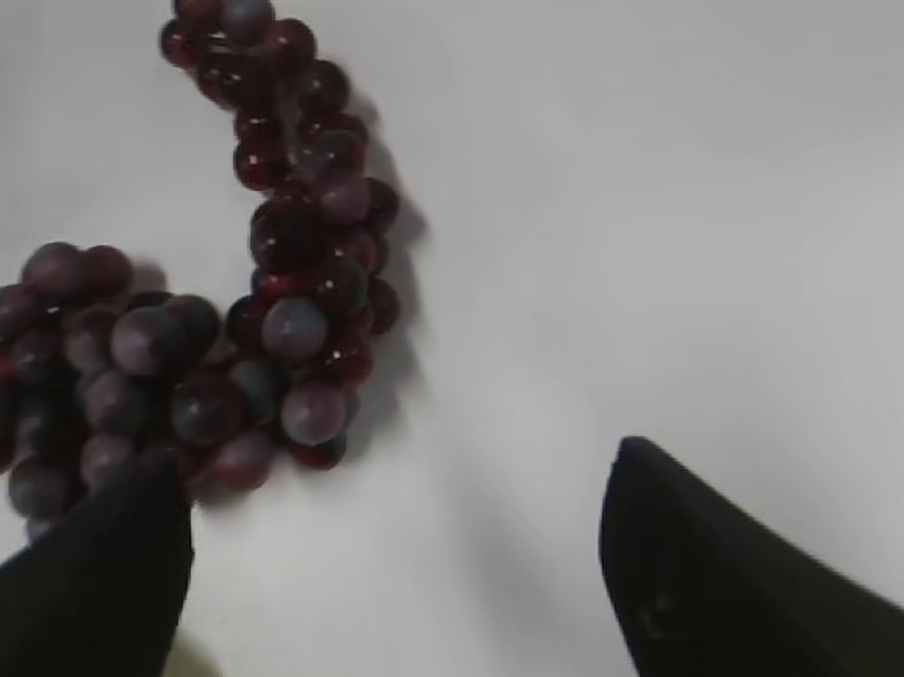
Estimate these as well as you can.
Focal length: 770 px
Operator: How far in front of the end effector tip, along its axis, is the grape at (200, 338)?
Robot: 0.097 m
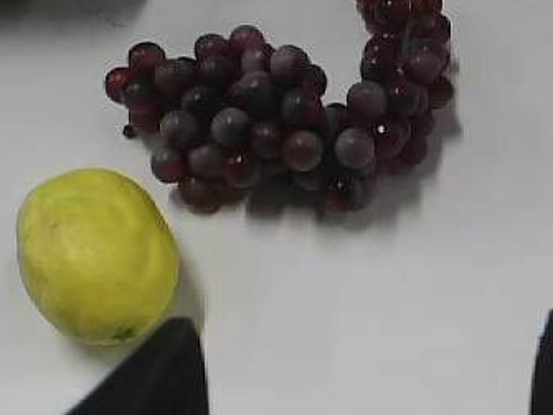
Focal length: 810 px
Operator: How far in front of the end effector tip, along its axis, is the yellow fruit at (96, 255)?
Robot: 0.185 m
